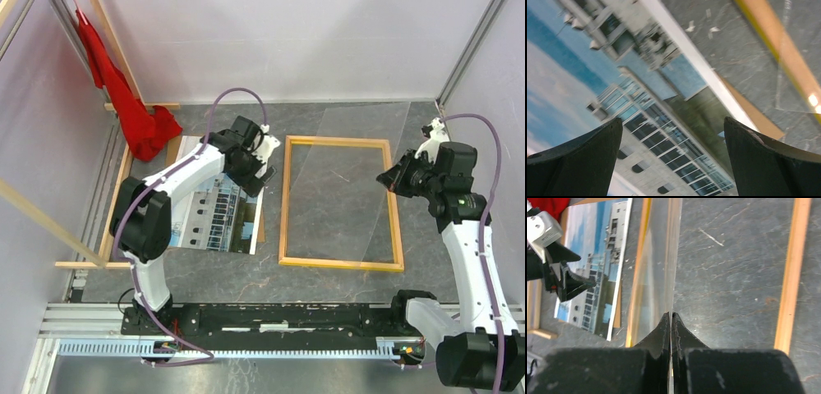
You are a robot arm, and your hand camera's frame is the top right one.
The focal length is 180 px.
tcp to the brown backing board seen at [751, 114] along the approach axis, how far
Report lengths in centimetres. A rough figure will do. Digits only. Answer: 4
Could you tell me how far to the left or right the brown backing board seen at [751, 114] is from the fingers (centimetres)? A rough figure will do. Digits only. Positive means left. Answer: -10
